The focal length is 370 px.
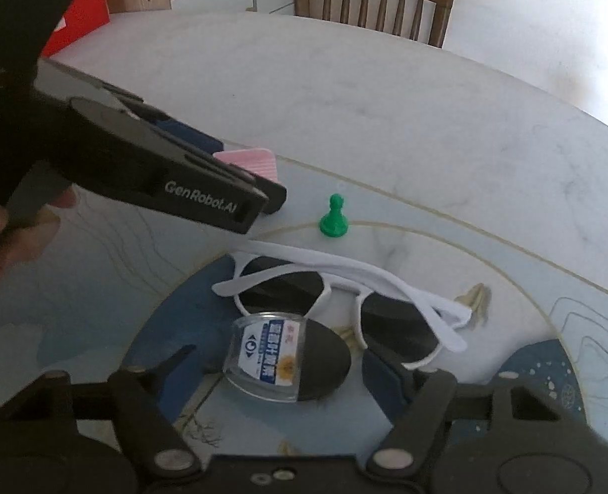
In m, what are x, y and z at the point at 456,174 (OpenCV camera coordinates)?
(0.109, -0.053, 0.248)

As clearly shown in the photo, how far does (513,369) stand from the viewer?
6.27 inches

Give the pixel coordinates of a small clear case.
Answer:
(266, 358)

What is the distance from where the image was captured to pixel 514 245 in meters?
0.209

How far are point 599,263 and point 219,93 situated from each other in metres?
0.342

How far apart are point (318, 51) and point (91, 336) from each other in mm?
360

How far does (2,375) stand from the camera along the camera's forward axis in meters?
0.146

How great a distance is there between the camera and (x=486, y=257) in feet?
0.665

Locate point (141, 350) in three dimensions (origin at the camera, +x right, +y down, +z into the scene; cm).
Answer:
(-7.9, 5.0, 16.3)

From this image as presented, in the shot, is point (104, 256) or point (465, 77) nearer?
point (104, 256)

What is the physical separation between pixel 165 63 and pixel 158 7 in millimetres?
312

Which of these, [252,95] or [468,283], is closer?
[468,283]

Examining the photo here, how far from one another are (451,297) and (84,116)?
0.183 meters

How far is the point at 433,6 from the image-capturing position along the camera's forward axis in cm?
77.7

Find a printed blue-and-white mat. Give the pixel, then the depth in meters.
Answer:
[542,325], 0.174 meters

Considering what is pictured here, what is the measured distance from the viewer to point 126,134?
0.339 ft

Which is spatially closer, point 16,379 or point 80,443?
point 80,443

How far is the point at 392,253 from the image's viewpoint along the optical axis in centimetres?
20.3

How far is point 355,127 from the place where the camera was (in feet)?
0.911

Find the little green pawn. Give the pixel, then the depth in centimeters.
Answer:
(334,224), 20.6 centimeters
